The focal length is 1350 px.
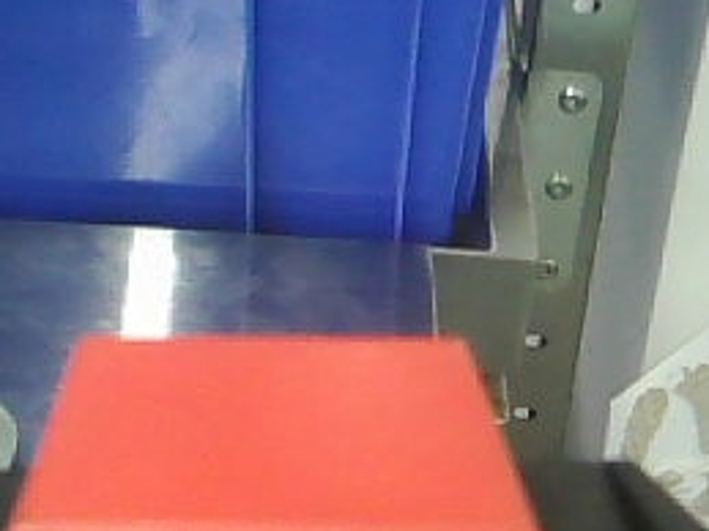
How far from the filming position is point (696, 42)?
769 mm

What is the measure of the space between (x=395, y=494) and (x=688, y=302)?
77.9 centimetres

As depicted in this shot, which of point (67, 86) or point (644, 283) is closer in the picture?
point (67, 86)

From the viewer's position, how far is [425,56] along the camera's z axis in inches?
21.21

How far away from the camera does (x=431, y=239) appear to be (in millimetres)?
597

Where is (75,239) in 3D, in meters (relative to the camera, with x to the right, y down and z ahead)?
(-0.117, -0.011, 0.564)

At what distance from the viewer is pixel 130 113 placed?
557 mm

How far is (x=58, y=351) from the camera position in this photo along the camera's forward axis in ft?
1.633

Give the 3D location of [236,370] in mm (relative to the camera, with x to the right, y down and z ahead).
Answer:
(-9, 8, 101)

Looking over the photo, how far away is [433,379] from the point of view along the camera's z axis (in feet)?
0.338

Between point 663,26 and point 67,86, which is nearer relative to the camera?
point 67,86

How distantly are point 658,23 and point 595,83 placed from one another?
0.161m

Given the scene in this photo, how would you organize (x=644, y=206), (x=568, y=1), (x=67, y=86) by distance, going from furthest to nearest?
(x=644, y=206)
(x=568, y=1)
(x=67, y=86)

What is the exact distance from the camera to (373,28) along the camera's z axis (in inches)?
20.84

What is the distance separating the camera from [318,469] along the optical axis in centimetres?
8.9

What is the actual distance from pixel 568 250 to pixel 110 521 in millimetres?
656

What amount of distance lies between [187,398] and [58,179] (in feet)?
1.633

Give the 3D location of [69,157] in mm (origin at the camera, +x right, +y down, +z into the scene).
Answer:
(-122, -46, 572)

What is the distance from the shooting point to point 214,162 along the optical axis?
1.879 feet

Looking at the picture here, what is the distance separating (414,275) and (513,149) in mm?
120

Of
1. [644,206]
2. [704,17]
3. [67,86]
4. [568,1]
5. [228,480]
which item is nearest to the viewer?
[228,480]

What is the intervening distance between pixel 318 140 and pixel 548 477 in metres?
0.463

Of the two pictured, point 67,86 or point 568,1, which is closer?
point 67,86
